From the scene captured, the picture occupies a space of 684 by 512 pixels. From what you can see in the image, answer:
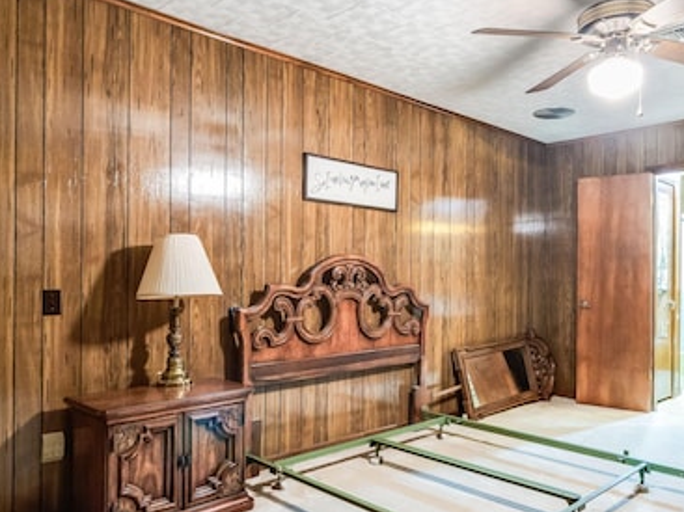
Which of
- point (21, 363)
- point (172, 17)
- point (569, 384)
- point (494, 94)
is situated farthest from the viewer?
point (569, 384)

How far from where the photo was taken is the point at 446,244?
4.60 metres

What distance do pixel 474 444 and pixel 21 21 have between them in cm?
346

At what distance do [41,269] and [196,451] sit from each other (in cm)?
110

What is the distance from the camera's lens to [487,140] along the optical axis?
497cm

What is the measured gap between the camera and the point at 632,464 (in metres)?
2.88

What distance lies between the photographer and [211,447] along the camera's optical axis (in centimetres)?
273

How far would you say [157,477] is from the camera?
2.55 metres

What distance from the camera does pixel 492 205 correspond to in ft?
16.4

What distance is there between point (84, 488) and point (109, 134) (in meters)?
1.68

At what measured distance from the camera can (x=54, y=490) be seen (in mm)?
2701

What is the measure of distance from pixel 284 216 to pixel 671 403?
13.5 feet

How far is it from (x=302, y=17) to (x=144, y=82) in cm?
89

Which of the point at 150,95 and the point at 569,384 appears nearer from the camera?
the point at 150,95

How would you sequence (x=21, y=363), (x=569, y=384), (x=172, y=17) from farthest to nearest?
(x=569, y=384) → (x=172, y=17) → (x=21, y=363)

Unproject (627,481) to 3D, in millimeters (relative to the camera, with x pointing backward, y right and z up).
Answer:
(-2951, 1636, -1293)

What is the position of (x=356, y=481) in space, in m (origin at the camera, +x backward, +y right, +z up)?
(-3.07, 0.09, -1.27)

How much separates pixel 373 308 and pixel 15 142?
7.58 feet

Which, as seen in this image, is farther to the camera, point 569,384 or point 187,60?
point 569,384

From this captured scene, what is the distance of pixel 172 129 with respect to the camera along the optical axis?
316 centimetres

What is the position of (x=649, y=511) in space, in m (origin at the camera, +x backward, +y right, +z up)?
(-2.54, 1.53, -1.27)

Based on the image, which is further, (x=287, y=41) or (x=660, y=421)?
(x=660, y=421)

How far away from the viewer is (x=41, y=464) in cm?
268
